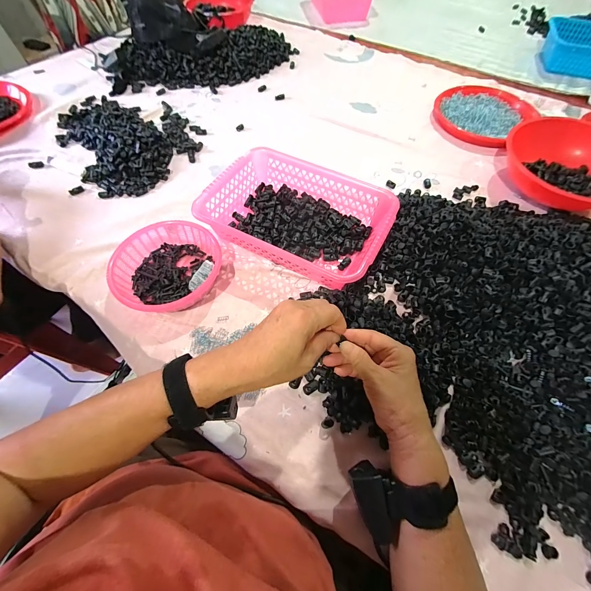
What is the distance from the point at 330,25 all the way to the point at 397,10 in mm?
342

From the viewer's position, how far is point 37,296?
21.50 inches

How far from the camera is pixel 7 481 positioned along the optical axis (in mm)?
210

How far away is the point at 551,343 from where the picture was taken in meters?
0.386

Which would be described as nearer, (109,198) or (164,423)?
(164,423)

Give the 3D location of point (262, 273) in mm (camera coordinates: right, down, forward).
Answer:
(-58, -38, 480)

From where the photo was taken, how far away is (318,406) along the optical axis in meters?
0.374

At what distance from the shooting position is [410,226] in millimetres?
499

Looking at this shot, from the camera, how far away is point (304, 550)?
27.4 centimetres

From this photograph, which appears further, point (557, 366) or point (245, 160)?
point (245, 160)

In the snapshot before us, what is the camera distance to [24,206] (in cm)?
55.9

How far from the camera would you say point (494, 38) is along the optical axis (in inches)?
38.97

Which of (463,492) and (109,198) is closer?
(463,492)

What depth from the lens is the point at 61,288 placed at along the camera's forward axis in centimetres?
47.1

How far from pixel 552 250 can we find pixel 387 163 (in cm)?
36.2

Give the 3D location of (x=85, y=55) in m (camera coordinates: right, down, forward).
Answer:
(-0.676, -0.770, 0.887)

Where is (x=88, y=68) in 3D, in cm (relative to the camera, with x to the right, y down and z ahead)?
(-64.5, -70.8, 86.2)

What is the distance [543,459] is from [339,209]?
47.1cm

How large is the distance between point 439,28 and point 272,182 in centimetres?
111.7

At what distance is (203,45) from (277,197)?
2.034ft

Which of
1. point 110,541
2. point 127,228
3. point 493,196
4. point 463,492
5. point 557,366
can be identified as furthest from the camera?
point 493,196

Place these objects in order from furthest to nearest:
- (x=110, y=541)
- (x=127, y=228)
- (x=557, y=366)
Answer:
(x=127, y=228) > (x=557, y=366) > (x=110, y=541)

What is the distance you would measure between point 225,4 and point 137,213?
1008 millimetres
